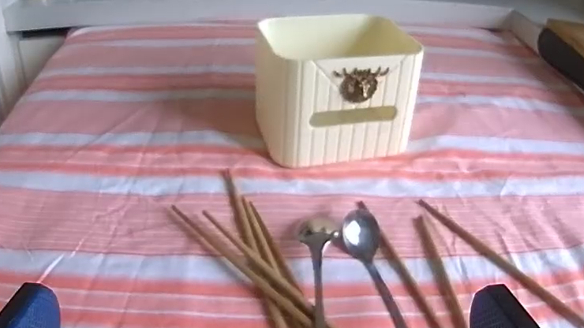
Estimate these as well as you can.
**Moving the wooden chopstick at (506, 266) toward the cream ribbed plastic bin at (335, 80): is that a move to the left or to the right in this view?**
left

**Does the cream ribbed plastic bin at (335, 80) come in narrower than 0.074 m?**
no

**Looking from the cream ribbed plastic bin at (335, 80) in the image, is the wooden chopstick at (506, 266) up or down?**
down

